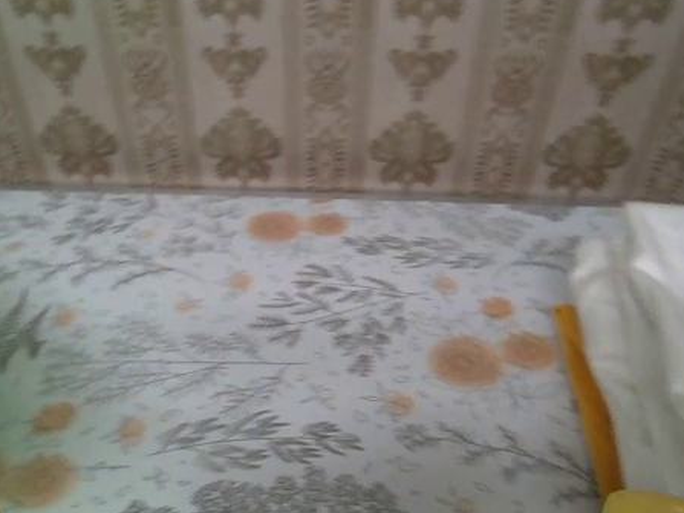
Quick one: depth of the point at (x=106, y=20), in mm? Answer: Roughly 442mm.
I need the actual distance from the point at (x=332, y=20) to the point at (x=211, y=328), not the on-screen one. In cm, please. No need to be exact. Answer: Approximately 24cm.
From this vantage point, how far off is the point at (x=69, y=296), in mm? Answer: Maybe 386mm.
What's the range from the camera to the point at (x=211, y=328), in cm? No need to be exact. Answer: The point at (x=211, y=328) sits about 37cm away.
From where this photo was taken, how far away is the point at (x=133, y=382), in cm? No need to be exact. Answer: About 33cm from the camera.
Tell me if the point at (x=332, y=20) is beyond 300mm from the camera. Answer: Yep.
